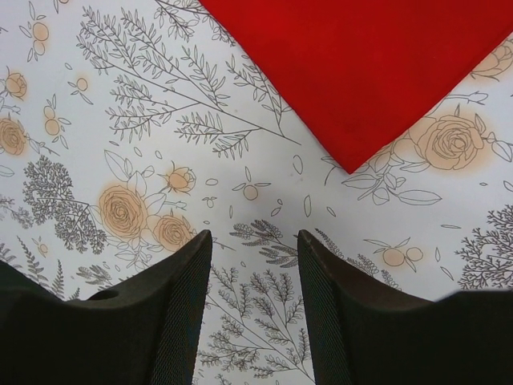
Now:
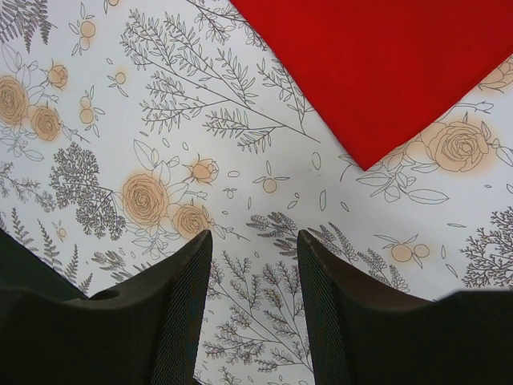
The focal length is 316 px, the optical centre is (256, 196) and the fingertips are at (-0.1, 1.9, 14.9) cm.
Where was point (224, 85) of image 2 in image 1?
[192, 87]
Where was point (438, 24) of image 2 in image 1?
[424, 6]
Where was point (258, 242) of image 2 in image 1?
[243, 251]
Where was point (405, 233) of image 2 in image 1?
[397, 236]
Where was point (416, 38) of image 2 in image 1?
[399, 23]
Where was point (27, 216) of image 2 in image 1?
[6, 234]
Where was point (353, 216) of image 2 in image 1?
[341, 221]
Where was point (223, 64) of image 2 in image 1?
[189, 64]
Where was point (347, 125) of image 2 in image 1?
[328, 125]
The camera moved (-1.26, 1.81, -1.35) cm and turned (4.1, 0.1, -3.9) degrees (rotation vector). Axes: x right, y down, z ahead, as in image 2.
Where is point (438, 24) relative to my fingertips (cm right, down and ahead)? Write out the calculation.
Same point in image 1: (424, 6)
Lens distortion: small
Without the rotation = (424, 6) rotated by (-4.1, -0.1, 3.9) degrees = (428, 47)
Shift in y = 47 − 24 = 23 px
Pixels from centre = 47 − 196 = -149 px
Depth = (focal length × move down − pixels from centre × move ahead) ÷ shift = (316 × 1.81 − (-149) × (-1.35)) ÷ 23 = (571.96 − 201.15) ÷ 23 = 370.81 ÷ 23 = 16.1 cm
Right of the camera ≈ 9.4 cm
Down from the camera ≈ -8.9 cm
From the fingertips = (right, down, depth) − fingertips = (9.4, -8.9, 16.1) − (-0.1, 1.9, 14.9) = (9.5, -10.8, 1.2) cm
Would the fingertips close on that exact spot? no
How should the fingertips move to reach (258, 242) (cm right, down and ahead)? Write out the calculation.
Same point in image 1: (243, 251)
Lens distortion: small
Without the rotation = (243, 251) rotated by (-4.1, -0.1, 3.9) degrees = (238, 274)
Shift in y = 274 − 242 = 32 px
Pixels from centre = 274 − 196 = 78 px
Depth = (focal length × move down − pixels from centre × move ahead) ÷ shift = (316 × 1.81 − 78 × (-1.35)) ÷ 32 = (571.96 − (-105.3)) ÷ 32 = 677.26 ÷ 32 = 21.2 cm
Right of the camera = (x − centre x) × depth ÷ focal length = (258 − 256) × 21.2 ÷ 316 = 0.1 cm
Down from the camera = (y − centre y) × depth ÷ focal length = (242 − 196) × 21.2 ÷ 316 = 3.1 cm
From the fingertips = (right, down, depth) − fingertips = (0.1, 3.1, 21.2) − (-0.1, 1.9, 14.9) = (0.2, 1.2, 6.3) cm
Would the fingertips close on that exact spot? no
